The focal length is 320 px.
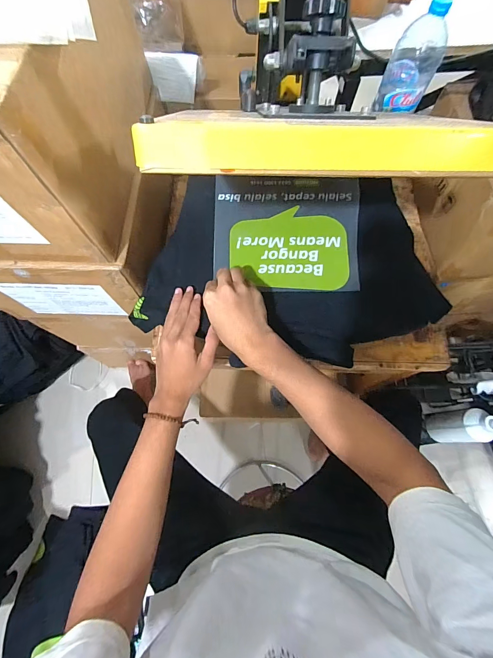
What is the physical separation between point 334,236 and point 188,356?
32.4 cm

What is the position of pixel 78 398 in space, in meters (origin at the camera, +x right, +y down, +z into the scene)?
(-0.610, 0.248, 1.159)

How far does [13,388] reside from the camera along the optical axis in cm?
89.6

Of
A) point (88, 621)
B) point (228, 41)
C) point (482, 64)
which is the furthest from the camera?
point (228, 41)

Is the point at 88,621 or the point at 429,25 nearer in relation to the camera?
the point at 88,621

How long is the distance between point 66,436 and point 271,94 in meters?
1.198

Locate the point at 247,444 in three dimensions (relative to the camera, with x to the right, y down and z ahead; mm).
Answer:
(2, 391, 1117)

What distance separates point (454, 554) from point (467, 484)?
0.987 m

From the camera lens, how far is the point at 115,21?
460 mm

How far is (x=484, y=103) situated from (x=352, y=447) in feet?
2.602

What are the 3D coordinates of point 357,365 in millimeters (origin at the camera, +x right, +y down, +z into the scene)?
(215, 68, 624)

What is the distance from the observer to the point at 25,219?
1.291 ft

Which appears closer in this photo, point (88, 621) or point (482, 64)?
point (88, 621)

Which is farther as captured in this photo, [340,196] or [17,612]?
[17,612]

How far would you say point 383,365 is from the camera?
0.613 metres

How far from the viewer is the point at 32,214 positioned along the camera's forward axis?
0.380 metres

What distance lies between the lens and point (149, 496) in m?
0.403

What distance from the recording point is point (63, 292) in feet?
1.954

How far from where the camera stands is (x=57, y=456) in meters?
1.101

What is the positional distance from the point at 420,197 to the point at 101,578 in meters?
0.999

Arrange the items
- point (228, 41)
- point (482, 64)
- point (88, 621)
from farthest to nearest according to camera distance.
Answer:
point (228, 41), point (482, 64), point (88, 621)

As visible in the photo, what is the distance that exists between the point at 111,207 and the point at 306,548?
0.601 metres

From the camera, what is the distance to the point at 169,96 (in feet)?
2.153
